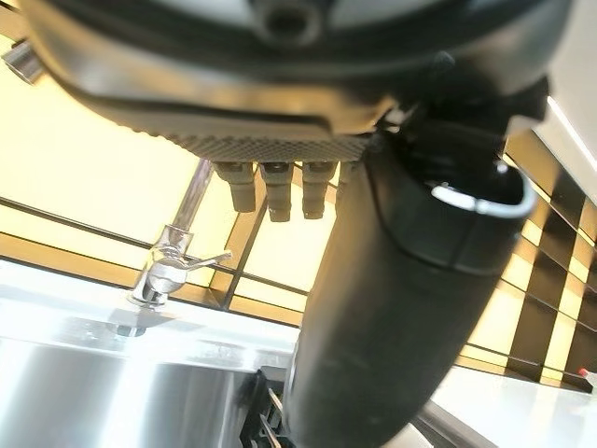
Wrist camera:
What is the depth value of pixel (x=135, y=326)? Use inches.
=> Depth: 13.3 inches.
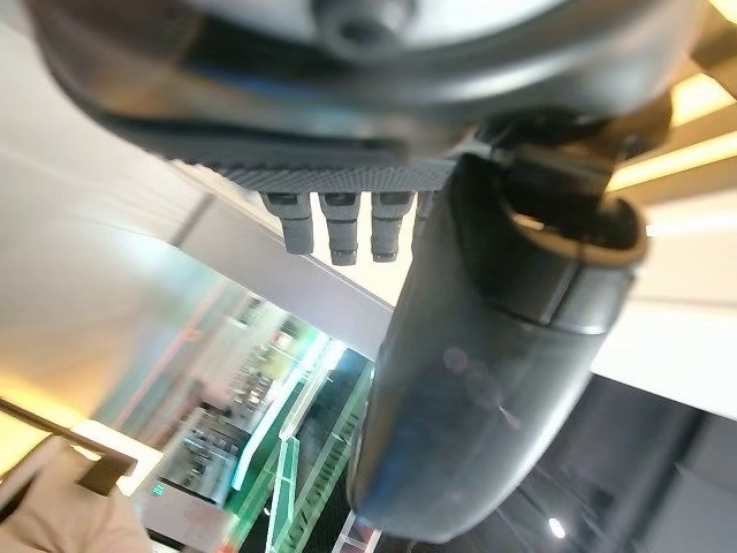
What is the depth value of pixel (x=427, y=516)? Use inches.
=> Depth: 3.2 inches.
